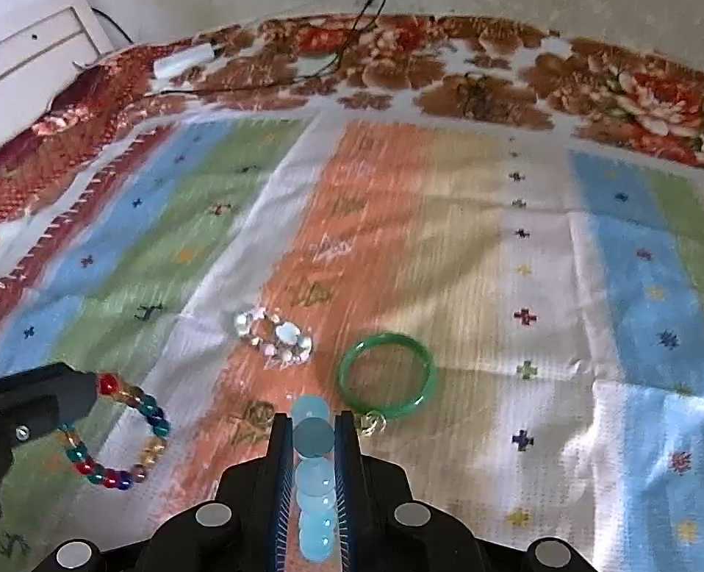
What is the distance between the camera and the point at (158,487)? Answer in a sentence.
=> The distance from the camera to the point at (158,487) is 26.6 cm.
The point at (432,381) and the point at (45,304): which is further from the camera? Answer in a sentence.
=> Checking the point at (432,381) against the point at (45,304), the farther from the camera turns out to be the point at (45,304).
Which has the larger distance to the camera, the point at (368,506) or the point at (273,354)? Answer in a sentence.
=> Ranking the point at (368,506) and the point at (273,354) by depth, the farther comes out as the point at (273,354).
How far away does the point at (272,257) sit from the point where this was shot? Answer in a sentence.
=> The point at (272,257) appears at a camera distance of 43.5 cm.
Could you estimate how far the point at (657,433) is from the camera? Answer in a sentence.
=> The distance from the camera to the point at (657,433) is 27.0 cm.
